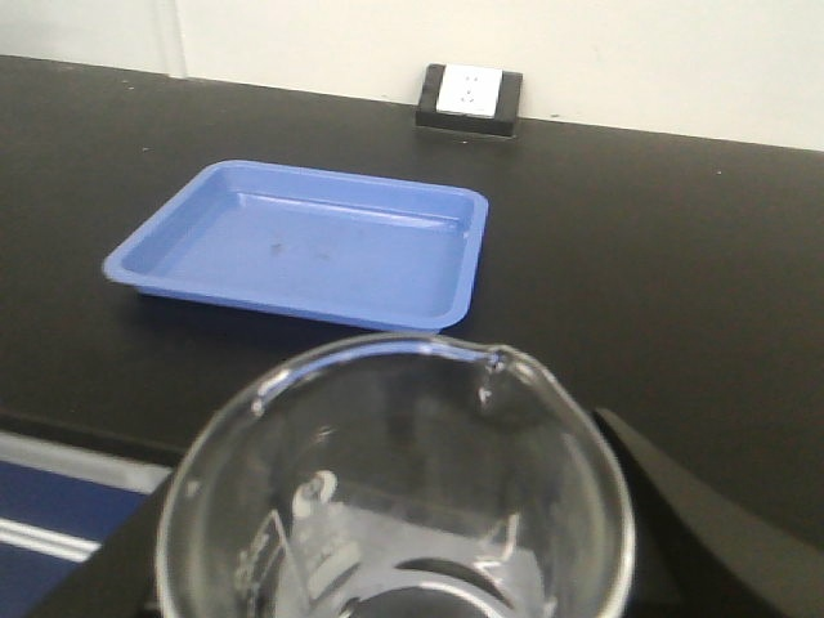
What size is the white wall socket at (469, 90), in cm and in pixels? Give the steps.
Actual size ≈ 8.5 cm
Opposite edges: (441, 86), (497, 94)
Size in the image = √((497 − 441)² + (94 − 86)²) = 57 px
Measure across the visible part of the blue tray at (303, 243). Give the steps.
Actual size ≈ 32.9 cm
Opposite edges: (144, 223), (476, 266)
Size in the image = √((476 − 144)² + (266 − 223)²) = 335 px
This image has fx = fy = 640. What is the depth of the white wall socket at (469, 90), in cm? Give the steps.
Depth = focal length × actual size / size in the image = 640 × 8.5 / 57 = 95.4 cm
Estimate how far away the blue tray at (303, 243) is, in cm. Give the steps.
Depth = focal length × actual size / size in the image = 640 × 32.9 / 335 = 62.9 cm
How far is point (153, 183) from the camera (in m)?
0.766
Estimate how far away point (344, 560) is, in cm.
11.1
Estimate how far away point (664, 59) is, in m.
0.922
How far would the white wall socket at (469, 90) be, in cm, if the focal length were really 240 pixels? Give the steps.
Depth = focal length × actual size / size in the image = 240 × 8.5 / 57 = 35.8 cm
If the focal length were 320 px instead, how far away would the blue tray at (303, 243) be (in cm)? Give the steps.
Depth = focal length × actual size / size in the image = 320 × 32.9 / 335 = 31.4 cm
